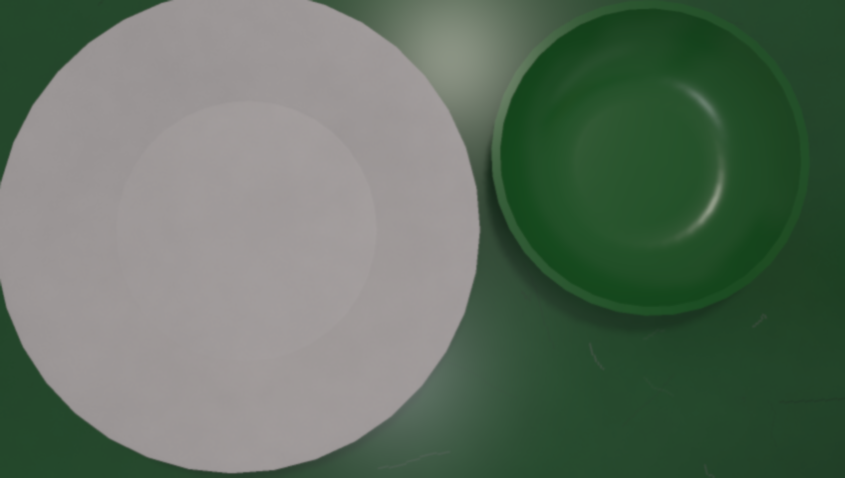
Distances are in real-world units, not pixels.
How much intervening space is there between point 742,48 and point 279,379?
20.5 centimetres

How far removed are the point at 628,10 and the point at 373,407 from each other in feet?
0.551

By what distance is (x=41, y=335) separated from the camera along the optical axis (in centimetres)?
27.6

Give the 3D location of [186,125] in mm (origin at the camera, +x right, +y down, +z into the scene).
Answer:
(-89, -43, 292)

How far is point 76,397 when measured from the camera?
0.273 metres

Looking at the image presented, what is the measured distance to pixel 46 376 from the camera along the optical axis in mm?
273

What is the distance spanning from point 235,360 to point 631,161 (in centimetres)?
16.5

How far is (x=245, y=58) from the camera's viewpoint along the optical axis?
287 mm

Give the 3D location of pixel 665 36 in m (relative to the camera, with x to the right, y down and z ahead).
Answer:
(0.089, -0.074, 0.285)

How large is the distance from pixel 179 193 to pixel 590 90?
159mm

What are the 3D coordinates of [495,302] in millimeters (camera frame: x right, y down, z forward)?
(28, 24, 292)

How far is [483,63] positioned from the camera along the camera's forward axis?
0.976ft

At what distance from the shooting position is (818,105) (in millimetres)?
296

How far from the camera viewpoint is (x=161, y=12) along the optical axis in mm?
281

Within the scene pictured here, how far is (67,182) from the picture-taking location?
283 mm

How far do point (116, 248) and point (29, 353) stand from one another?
0.047 m

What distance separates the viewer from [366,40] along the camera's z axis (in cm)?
28.1

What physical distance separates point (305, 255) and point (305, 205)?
1.9cm
